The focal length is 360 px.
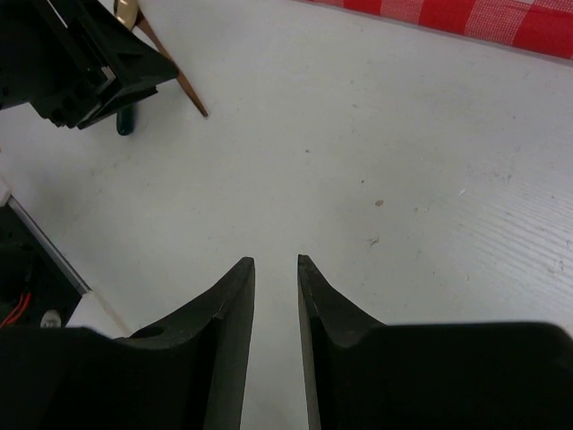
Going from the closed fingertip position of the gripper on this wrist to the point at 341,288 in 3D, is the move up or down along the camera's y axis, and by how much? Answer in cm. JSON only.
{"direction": "down", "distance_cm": 2.9}

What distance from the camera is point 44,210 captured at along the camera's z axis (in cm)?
39.8

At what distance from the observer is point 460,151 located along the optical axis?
0.229m

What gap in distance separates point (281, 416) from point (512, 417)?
24.7 centimetres

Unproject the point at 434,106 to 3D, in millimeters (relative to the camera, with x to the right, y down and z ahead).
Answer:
(100, -76, 241)

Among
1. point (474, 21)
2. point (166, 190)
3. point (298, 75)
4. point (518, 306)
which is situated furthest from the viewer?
point (166, 190)

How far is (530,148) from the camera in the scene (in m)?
0.212

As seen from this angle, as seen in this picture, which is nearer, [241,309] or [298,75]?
[241,309]

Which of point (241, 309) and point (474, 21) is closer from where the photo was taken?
point (241, 309)

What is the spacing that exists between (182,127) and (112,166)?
9.3 cm

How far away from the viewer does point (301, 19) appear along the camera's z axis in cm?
30.3

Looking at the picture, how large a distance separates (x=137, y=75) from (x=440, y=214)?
0.242 meters

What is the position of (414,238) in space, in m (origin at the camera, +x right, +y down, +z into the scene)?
(0.082, 0.014, 0.230)

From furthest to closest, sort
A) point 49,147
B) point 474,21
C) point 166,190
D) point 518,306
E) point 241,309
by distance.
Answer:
1. point 49,147
2. point 166,190
3. point 474,21
4. point 518,306
5. point 241,309

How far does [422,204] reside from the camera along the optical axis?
232mm

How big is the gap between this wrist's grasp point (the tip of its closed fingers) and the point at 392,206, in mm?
121

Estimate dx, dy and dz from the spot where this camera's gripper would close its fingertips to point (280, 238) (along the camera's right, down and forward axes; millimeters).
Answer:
(-1, -3, 120)

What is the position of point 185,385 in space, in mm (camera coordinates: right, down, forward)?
(-16, 27, 56)

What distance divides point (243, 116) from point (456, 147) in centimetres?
17.3

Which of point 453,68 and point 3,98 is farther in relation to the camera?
point 453,68

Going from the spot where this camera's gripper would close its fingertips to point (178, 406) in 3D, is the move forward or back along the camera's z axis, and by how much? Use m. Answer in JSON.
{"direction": "back", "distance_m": 0.091}

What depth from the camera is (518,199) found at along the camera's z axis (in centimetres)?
21.0

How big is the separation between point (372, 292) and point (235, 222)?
122mm

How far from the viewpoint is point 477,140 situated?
0.740ft

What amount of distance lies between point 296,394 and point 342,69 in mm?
243

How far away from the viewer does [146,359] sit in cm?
4.3

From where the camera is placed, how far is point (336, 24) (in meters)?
0.287
